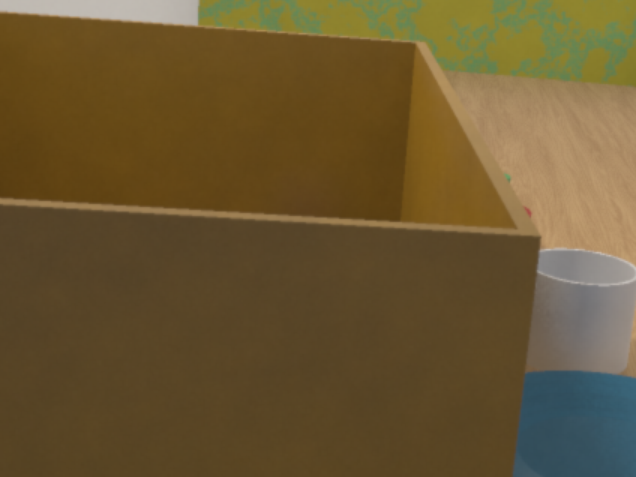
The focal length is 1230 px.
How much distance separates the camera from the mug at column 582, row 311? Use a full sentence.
Looking through the camera, the mug at column 582, row 311 is about 937 millimetres away.

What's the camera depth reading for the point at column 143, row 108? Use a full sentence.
Seen from the camera, the point at column 143, row 108 lies at a depth of 1121 millimetres.

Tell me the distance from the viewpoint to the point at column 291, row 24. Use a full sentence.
The point at column 291, row 24 is at a depth of 2368 millimetres.

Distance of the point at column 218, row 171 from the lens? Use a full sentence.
The point at column 218, row 171 lies at roughly 1138 millimetres from the camera.

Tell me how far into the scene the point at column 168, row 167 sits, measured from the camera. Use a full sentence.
From the look of it, the point at column 168, row 167 is 1137 millimetres from the camera.

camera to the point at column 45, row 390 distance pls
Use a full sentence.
Looking through the camera, the point at column 45, row 390 is about 559 millimetres away.

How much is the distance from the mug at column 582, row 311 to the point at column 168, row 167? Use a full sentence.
The segment joining the mug at column 582, row 311 and the point at column 168, row 167 has a length of 412 millimetres.

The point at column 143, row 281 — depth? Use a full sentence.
The camera is separated from the point at column 143, row 281 by 544 millimetres.

